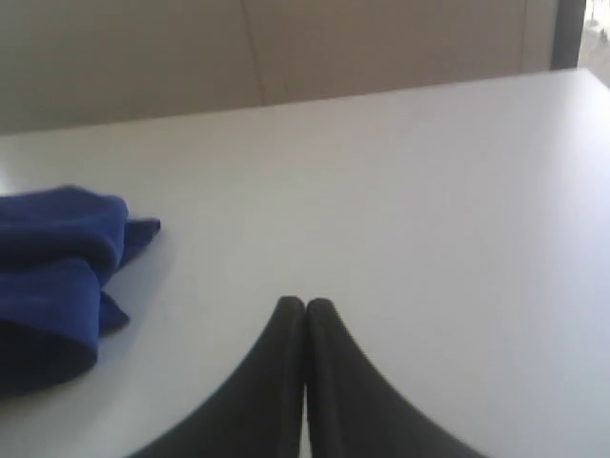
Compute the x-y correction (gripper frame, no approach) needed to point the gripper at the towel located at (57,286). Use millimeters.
179 mm to the left; 101 mm down
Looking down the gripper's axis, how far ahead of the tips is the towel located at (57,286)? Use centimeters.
20.7 cm
